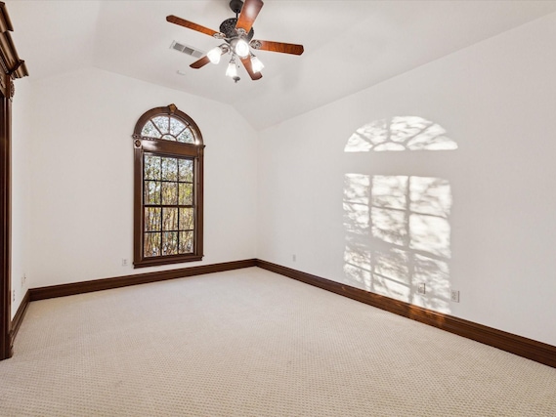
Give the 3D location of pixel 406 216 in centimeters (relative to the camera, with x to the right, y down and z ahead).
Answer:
(143, 9, 346)

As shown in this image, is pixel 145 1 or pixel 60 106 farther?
pixel 60 106

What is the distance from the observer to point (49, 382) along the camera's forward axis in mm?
2069

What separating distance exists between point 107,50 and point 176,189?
214cm

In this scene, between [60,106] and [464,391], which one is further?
[60,106]

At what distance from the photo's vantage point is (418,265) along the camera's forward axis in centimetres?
335

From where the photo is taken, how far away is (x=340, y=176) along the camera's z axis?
14.1 ft

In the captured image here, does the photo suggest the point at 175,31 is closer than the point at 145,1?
No

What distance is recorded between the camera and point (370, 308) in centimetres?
375

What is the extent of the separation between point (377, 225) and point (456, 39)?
204 cm

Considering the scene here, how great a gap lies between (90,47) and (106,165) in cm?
151

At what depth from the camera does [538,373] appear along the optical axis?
7.70 feet

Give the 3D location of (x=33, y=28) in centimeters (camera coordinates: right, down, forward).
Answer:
(-200, -147, 248)

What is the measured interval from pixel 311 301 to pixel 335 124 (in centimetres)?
244

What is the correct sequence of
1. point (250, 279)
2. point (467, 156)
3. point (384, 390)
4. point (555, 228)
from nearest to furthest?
point (384, 390), point (555, 228), point (467, 156), point (250, 279)

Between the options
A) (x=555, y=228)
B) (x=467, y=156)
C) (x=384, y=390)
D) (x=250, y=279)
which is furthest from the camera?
(x=250, y=279)

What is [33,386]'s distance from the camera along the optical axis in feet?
6.63

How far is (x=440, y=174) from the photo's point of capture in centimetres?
318

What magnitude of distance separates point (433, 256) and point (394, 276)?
54cm

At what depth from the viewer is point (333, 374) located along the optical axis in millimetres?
2237

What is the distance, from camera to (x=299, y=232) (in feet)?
16.4

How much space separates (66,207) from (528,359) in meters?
5.18

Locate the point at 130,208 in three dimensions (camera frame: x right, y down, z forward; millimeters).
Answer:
(-2178, 1, 4490)
